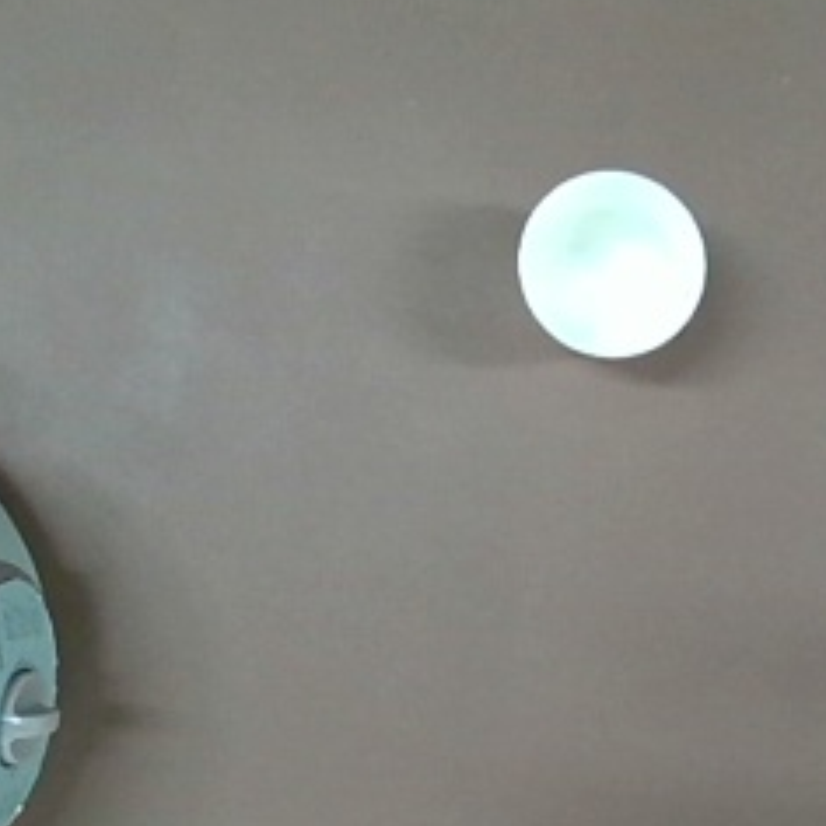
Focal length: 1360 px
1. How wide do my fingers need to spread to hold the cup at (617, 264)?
7.9 centimeters
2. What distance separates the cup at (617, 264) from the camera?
57.6 centimeters
